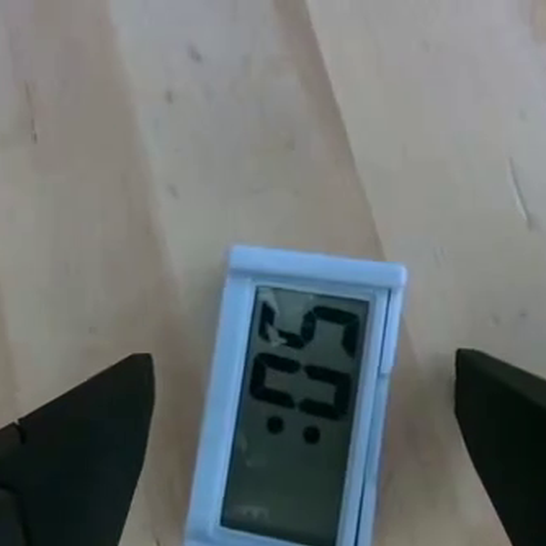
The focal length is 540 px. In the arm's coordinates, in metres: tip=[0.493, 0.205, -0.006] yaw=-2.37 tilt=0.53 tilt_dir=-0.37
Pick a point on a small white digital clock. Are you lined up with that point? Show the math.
Small white digital clock: pixel (303, 416)
Going straight down, the gripper lands at: (319, 379)
Gap right in the picture ≈ -0.001 m
Gap up in the picture ≈ -0.006 m
Picture right, in the arm's axes = (cos(yaw), sin(yaw)) = (cos(-2.37), sin(-2.37)) = (-0.717, -0.697)
Picture up, in the arm's axes = (-sin(yaw), cos(yaw)) = (0.697, -0.717)
Move = gap right × picture right + gap up × picture up = -0.001 × (-0.717, -0.697) + (-0.006) × (0.697, -0.717) = (-0.003, 0.005) m
Goal = tip + move = (0.493, 0.205) + (-0.003, 0.005) = (0.490, 0.210) m
Length of the move = √((-0.003)² + 0.005²) = 0.006 m
Lined up (within 0.02 m)? 0.006 < 0.02, so yes
